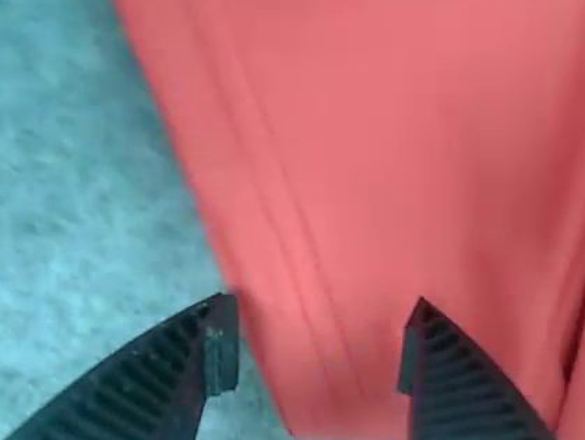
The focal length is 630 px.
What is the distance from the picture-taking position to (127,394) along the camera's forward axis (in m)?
0.10

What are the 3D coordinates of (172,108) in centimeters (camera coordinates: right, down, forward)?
(-2.2, -2.1, 11.4)

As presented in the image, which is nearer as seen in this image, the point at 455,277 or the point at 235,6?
the point at 235,6

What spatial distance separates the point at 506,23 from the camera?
0.11 m

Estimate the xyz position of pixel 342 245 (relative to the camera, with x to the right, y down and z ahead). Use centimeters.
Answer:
(1.0, 0.5, 12.3)

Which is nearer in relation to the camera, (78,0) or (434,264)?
(78,0)

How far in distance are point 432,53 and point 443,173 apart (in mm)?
23

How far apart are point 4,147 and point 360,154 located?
0.07 metres

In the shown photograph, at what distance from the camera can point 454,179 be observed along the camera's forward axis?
0.398 feet

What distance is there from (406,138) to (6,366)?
9.6 cm

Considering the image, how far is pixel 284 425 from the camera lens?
0.15 m

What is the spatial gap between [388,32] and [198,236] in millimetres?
54

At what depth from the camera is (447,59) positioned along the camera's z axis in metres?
0.12

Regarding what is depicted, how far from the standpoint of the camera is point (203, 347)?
113 millimetres

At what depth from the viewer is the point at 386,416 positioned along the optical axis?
14.1 cm

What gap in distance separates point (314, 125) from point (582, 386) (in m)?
0.08

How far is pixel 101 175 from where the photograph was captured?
4.68 inches

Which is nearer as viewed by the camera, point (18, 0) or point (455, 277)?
point (18, 0)

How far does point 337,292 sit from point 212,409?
1.71 inches

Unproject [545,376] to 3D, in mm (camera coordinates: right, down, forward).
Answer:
(54, 33, 139)

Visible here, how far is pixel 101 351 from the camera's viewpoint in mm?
136
